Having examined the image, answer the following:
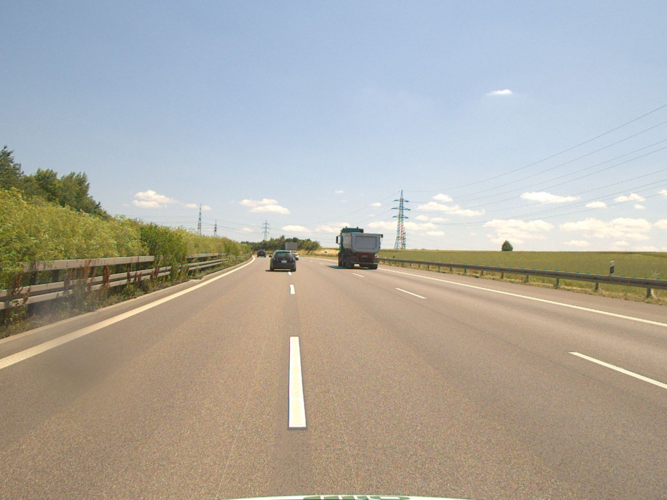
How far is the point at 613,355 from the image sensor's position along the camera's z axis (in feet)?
34.6

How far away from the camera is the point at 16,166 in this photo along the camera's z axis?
255 feet

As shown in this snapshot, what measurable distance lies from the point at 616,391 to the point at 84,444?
5804 mm

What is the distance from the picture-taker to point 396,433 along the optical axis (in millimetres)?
5866

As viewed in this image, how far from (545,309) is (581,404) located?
12.8 metres

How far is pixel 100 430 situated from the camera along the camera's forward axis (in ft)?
19.1

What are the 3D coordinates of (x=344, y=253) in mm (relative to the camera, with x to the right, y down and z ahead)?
(1089, 347, 66717)

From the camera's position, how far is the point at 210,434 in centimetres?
577

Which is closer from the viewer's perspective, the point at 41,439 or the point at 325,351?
the point at 41,439

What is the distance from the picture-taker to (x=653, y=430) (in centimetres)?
601

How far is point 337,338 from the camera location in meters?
12.0

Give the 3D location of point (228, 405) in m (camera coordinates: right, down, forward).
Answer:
(-1.06, 1.50, 6.80)

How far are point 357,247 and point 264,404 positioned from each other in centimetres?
5017

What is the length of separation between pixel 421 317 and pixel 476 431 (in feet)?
33.9

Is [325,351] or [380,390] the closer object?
[380,390]

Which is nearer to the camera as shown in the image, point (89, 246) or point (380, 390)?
point (380, 390)

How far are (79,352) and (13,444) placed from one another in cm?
488

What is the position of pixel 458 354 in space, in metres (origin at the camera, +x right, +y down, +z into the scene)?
(1.91, 1.53, 10.35)

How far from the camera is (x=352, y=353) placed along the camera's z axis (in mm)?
10348

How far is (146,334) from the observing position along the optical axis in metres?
12.4

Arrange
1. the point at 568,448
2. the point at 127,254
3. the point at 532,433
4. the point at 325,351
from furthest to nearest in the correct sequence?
the point at 127,254, the point at 325,351, the point at 532,433, the point at 568,448

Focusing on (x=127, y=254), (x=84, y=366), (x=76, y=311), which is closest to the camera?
(x=84, y=366)

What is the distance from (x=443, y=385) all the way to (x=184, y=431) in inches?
129
